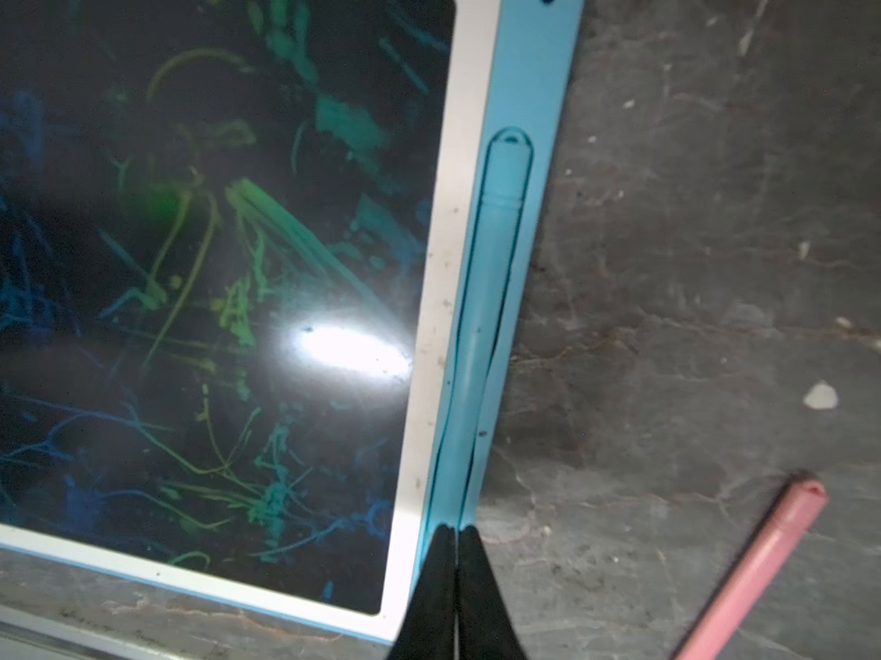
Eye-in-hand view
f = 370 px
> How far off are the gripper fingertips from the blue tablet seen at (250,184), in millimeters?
Something like 99 millimeters.
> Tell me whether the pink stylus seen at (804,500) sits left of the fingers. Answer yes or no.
No.
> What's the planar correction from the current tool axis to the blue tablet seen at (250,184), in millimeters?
Move 53 millimeters to the left and 77 millimeters up.
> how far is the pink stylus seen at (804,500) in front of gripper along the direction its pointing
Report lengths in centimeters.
0.9 centimeters ahead.
